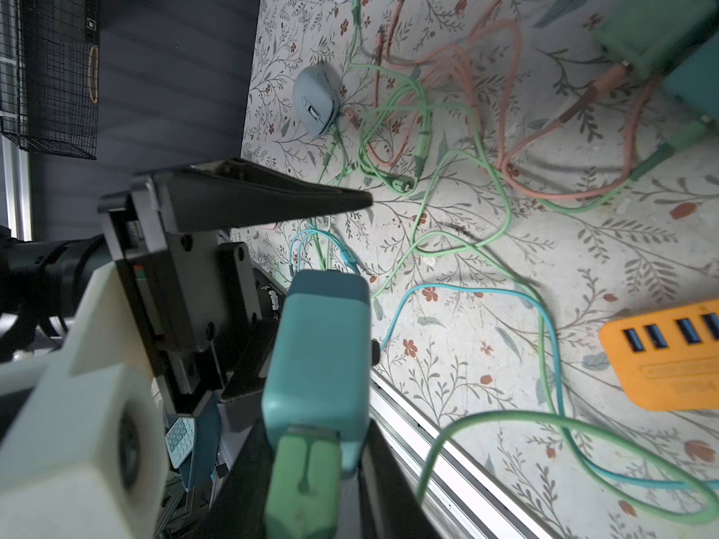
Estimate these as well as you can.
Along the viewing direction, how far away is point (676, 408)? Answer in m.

Point (676, 408) lies at roughly 0.192 metres from the camera.

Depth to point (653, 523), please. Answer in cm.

The z-distance from the camera to point (653, 523) is 22.2 centimetres.

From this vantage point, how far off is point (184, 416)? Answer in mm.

The range from the camera to point (184, 416) is 130 millimetres.

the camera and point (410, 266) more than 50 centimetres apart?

no

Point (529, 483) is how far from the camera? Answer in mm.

In this image, the depth of point (529, 483) is roughly 269 millimetres.

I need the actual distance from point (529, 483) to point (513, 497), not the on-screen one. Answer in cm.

The direct distance between point (529, 483) and point (513, 497) works out to 2.0 centimetres.

